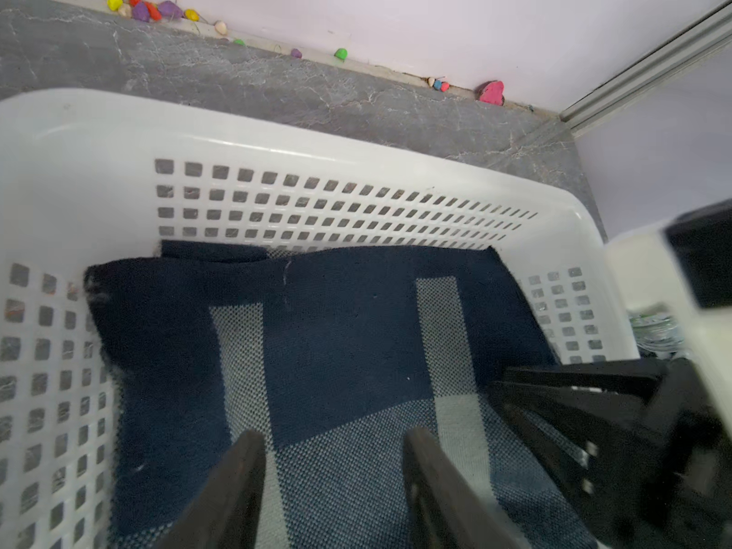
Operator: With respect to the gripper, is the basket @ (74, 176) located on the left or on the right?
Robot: From what I can see, left.
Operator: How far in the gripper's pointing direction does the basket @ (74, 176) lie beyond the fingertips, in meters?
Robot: 0.048 meters from the fingertips.
